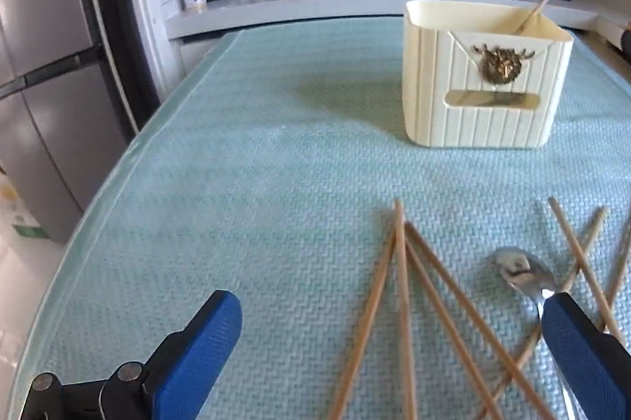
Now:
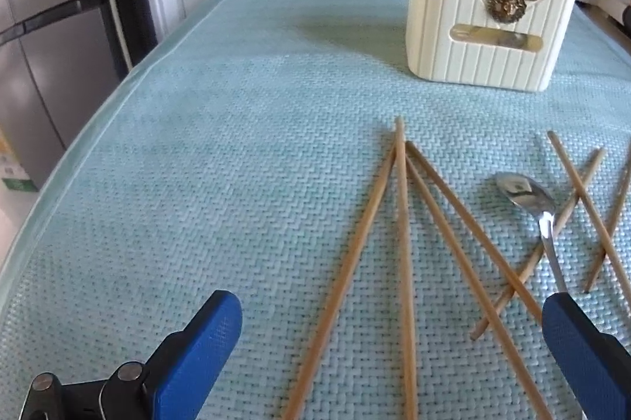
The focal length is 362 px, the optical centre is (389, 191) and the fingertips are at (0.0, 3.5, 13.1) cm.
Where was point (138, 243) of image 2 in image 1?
[154, 336]
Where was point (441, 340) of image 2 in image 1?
out of view
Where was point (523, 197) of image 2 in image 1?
[522, 276]
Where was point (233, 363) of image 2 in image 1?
out of view
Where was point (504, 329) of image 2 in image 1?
[500, 413]
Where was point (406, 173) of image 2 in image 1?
[406, 258]
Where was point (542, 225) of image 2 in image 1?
[541, 306]
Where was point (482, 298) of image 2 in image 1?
[480, 388]
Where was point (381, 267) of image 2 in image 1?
[385, 360]
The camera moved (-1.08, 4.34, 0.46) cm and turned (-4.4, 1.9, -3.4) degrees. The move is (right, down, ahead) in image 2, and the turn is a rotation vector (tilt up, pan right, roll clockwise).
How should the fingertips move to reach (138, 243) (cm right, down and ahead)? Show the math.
Match in image 1: (154, 336)
Lens distortion: too large to triangulate
Depth by eye ≈ 20.5 cm
Right of the camera ≈ -17.4 cm
Down from the camera ≈ 3.6 cm
Offset = (right, down, depth) − fingertips = (-17.4, 3.6, 20.5) − (0.0, 3.5, 13.1) = (-17.4, 0.1, 7.4) cm
Would closing now pinch that exact spot? no
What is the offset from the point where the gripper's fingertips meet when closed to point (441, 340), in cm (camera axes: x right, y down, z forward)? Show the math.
Match in image 1: out of view, so can't triangulate
Depth by eye ≈ 18.1 cm
Right of the camera ≈ 2.8 cm
Down from the camera ≈ 7.9 cm
Offset = (right, down, depth) − fingertips = (2.8, 7.9, 18.1) − (0.0, 3.5, 13.1) = (2.8, 4.4, 5.0) cm
Would closing now pinch that exact spot? no
